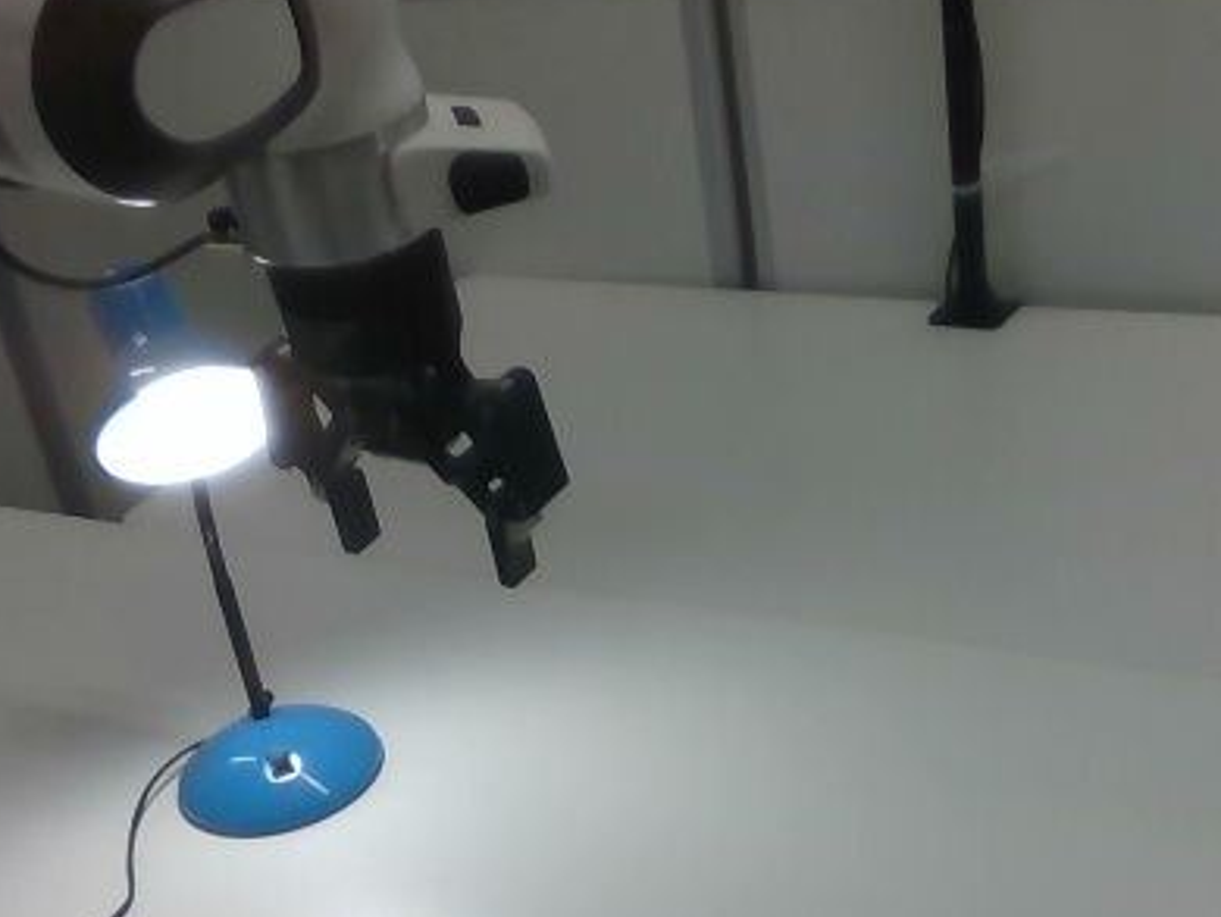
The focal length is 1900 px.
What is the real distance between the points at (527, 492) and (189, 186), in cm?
20.0
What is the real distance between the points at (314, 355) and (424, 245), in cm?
6.5
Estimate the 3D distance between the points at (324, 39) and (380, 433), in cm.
18.7
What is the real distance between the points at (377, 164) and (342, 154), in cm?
1.5
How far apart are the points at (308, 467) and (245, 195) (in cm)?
16.8
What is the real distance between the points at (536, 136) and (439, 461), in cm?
14.5
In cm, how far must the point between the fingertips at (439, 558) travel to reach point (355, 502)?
4.9
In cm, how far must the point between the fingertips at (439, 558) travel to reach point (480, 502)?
6.6
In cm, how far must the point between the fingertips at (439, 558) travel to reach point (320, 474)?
6.7
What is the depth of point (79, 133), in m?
0.640
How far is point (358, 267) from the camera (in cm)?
78.8
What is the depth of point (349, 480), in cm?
89.4
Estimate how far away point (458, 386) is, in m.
0.815
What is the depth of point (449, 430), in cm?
82.4
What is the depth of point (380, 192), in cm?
74.6
